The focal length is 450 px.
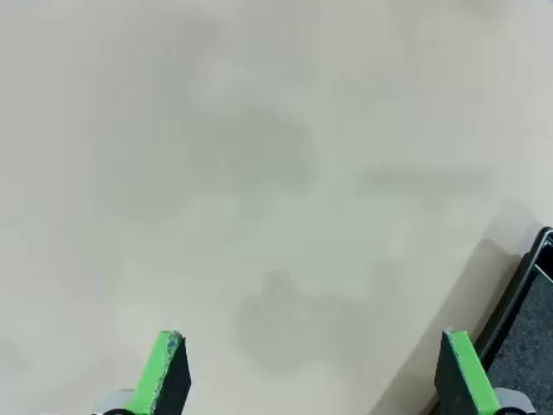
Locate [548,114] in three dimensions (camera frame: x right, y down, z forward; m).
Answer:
(0.201, -0.070, 0.285)

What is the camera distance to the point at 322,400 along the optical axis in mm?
240

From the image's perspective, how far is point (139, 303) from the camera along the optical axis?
0.238m

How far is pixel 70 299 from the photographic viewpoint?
233mm

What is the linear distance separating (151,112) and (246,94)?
0.058 meters

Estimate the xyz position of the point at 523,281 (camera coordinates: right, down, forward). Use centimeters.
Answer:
(14.5, 4.4, 23.4)

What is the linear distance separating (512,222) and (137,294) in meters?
0.238

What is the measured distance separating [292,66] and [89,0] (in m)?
0.146

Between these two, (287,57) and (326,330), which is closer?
(326,330)

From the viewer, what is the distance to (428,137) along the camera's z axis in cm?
27.1

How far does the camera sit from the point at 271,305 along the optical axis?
245mm

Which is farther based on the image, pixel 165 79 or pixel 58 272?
pixel 165 79

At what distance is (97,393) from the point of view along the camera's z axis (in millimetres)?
227

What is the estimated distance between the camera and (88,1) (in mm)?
261

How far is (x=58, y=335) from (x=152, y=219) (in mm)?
88

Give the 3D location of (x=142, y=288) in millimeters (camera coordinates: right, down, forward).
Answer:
(-74, 45, 239)

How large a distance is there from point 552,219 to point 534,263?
57 mm

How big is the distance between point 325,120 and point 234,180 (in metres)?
0.066

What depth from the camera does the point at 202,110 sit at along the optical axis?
258 millimetres

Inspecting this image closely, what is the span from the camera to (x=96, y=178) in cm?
24.5
